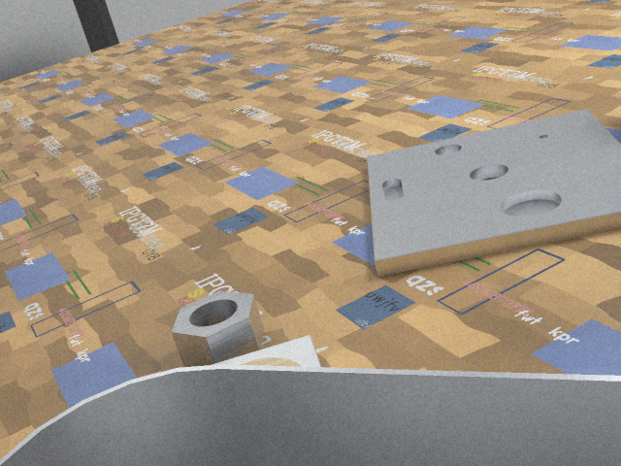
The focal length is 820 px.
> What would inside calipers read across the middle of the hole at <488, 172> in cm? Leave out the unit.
2.4
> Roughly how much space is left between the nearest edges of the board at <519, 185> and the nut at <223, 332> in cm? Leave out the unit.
6.8
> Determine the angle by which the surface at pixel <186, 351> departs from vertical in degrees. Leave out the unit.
0
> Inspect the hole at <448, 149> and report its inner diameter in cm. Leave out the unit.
1.8
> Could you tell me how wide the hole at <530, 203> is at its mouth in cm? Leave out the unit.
3.3
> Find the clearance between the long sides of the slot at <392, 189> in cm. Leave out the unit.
1.2
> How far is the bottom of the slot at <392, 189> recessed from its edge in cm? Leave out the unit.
0.5
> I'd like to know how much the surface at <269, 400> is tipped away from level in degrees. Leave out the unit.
90
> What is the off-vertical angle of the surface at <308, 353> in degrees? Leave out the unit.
90
